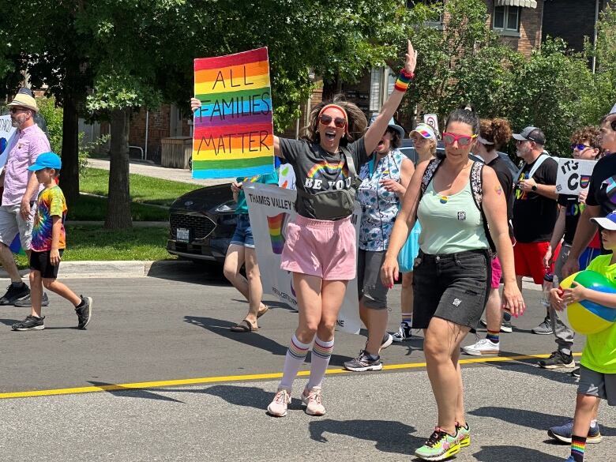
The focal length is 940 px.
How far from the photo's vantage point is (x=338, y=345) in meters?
8.44

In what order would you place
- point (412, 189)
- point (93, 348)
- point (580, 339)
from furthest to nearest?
point (580, 339)
point (93, 348)
point (412, 189)

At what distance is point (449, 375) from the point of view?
5109 millimetres

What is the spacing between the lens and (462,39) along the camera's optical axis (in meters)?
25.7

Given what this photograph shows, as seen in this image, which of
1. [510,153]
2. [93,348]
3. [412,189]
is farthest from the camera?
[510,153]

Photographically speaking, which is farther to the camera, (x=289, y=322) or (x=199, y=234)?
(x=199, y=234)

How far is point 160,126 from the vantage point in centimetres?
3622

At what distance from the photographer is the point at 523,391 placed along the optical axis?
22.9 feet

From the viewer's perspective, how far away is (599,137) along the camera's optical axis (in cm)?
593

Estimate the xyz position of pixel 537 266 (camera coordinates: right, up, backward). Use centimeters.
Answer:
(222, -34, -911)

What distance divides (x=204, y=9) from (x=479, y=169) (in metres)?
9.13

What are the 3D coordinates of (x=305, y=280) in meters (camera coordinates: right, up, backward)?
(-0.02, -0.31, -5.90)

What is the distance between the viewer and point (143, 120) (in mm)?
36875

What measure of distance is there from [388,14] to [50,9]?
5.55m

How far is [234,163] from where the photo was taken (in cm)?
661

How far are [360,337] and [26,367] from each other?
3.19 metres

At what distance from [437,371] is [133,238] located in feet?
33.7

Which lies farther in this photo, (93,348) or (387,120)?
(93,348)

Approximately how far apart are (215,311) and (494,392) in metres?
3.79

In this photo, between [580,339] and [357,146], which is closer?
[357,146]

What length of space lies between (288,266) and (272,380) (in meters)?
1.34

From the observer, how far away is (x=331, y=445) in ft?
17.8

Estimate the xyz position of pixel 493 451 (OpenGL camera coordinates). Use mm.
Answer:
(1073, -1276, -5449)
